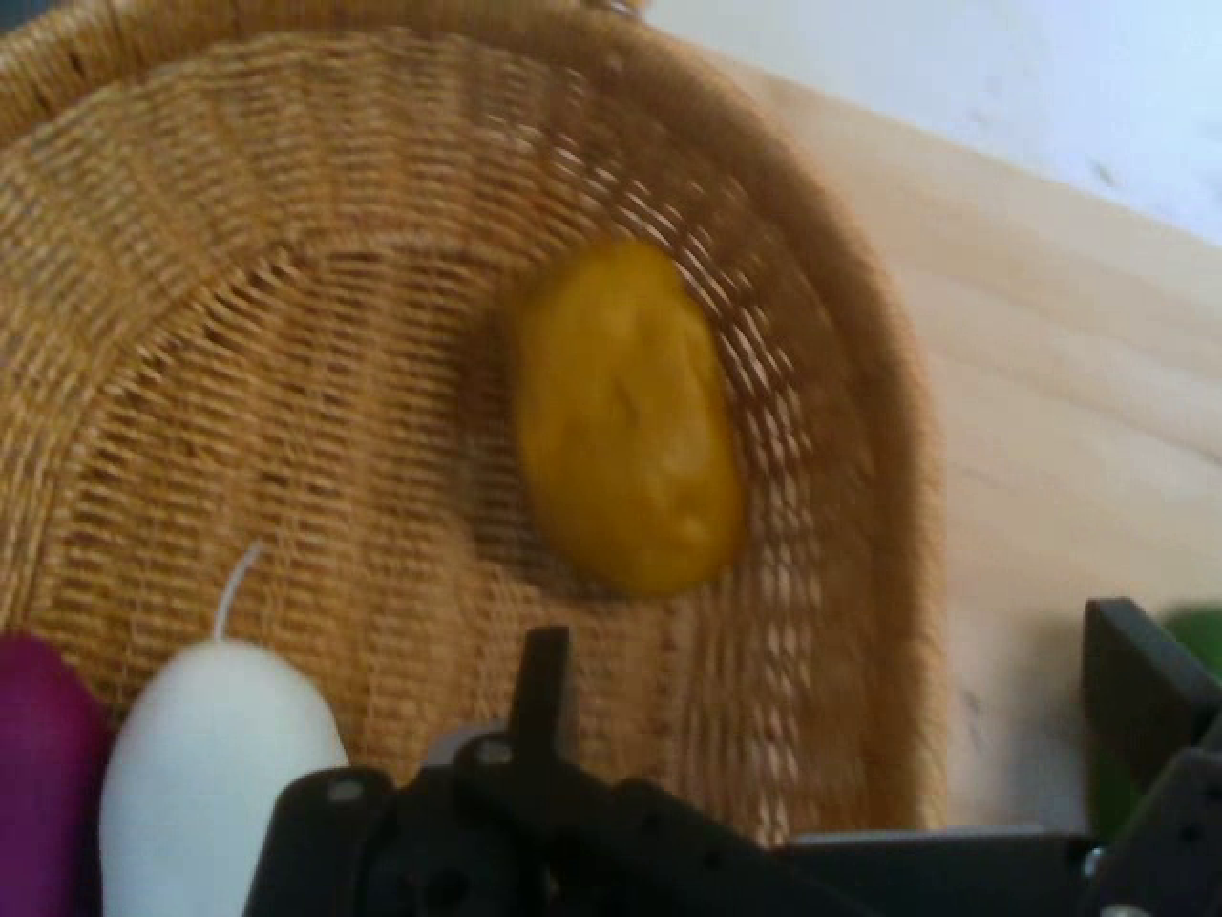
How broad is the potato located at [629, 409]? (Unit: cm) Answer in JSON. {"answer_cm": 5.3}
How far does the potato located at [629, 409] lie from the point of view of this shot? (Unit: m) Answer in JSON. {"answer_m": 0.276}
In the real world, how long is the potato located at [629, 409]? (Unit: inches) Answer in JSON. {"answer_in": 3.5}
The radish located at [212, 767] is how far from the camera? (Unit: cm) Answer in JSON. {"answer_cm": 24.7}
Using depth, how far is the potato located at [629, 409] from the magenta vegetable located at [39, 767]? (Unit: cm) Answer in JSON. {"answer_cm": 15.1}
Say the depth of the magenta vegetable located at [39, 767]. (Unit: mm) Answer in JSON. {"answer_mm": 248}
